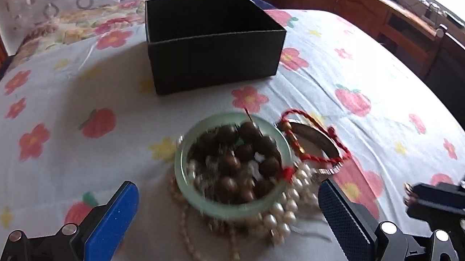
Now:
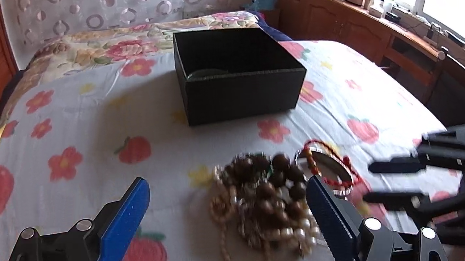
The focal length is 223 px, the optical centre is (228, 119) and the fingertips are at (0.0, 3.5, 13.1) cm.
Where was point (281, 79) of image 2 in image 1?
[257, 42]
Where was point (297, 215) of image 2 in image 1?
[267, 196]
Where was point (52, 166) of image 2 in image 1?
[22, 145]
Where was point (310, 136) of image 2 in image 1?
[291, 105]
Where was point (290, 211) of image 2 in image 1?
[259, 191]
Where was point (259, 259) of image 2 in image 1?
[224, 246]
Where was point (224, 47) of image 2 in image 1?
[198, 12]
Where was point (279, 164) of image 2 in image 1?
[246, 134]
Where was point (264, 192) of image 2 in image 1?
[228, 168]
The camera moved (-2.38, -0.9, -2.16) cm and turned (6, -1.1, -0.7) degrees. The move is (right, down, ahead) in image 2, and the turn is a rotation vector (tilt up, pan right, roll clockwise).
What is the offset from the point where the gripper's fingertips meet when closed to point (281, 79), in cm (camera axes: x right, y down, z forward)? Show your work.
Same point in image 1: (257, 42)
Lens distortion: small
With the camera's turn undone = (257, 42) rotated by (-6, 1.1, 0.7) degrees = (261, 68)
Parallax in x = 261 - 281 = -20 px
Pixels from centre = 261 - 228 = 33 px
Depth = (focal length · move right - pixels from centre · move ahead) / parallax = (223 · (-2.38) - 33 · (-2.16)) / (-20) = (-530.74 - (-71.28)) / (-20) = -459.46 / (-20) = 23.0 cm
Right of the camera ≈ 5.6 cm
Down from the camera ≈ -4.2 cm
Offset = (right, down, depth) - fingertips = (5.6, -4.2, 23.0) - (0.0, 3.5, 13.1) = (5.6, -7.7, 9.9) cm
Would the fingertips close on that exact spot? no
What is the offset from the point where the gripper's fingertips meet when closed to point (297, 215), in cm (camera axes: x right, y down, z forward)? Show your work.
Same point in image 1: (267, 196)
Lens distortion: too large to triangulate
Depth by eye ≈ 13.9 cm
Right of the camera ≈ 4.7 cm
Down from the camera ≈ 6.7 cm
Offset = (right, down, depth) - fingertips = (4.7, 6.7, 13.9) - (0.0, 3.5, 13.1) = (4.7, 3.2, 0.8) cm
Would the fingertips close on that exact spot? no
